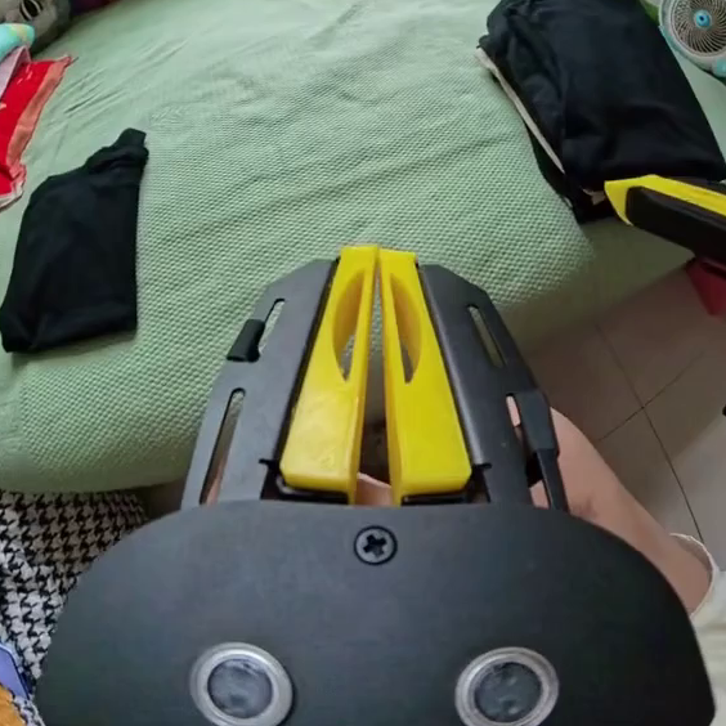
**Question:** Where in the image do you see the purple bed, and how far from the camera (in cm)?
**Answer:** I can't see the purple bed here.

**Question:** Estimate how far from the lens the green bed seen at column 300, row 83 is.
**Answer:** 50.3 centimetres or so.

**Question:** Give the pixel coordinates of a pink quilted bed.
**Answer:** I can't answer that: there isn't a pink quilted bed in the photo.

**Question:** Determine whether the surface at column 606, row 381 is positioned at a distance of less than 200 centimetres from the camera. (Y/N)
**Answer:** Y

